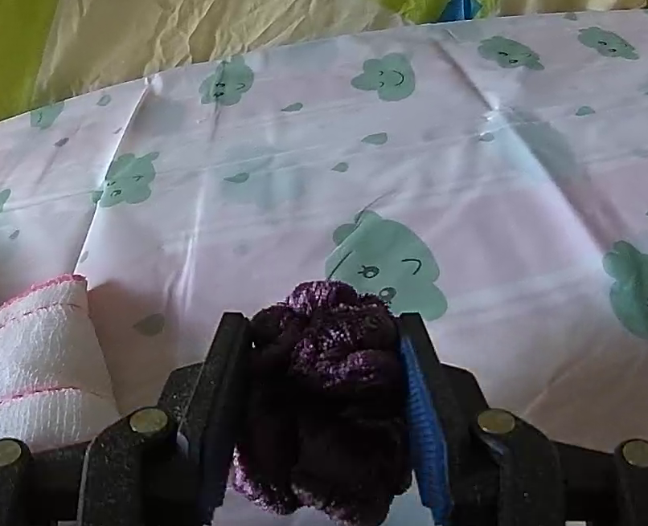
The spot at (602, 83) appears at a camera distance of 27cm.
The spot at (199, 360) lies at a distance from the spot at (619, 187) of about 20cm.
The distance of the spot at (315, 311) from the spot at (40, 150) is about 33cm.
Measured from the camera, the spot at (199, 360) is 18cm away.
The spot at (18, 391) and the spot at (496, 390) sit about 16cm from each other.
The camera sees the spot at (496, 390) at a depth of 15cm.
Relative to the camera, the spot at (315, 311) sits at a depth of 12cm.
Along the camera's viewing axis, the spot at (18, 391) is 14cm out.
